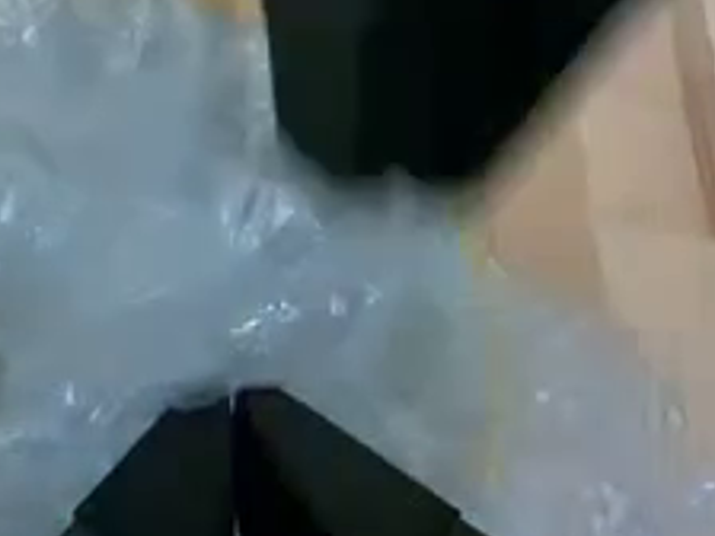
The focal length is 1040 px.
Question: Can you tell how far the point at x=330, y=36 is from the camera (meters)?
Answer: about 0.089 meters

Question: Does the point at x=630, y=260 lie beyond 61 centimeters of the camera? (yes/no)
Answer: no

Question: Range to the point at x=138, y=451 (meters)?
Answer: about 0.084 meters

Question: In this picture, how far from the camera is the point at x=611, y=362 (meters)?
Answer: about 0.255 meters

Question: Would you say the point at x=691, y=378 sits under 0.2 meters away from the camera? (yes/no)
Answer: no

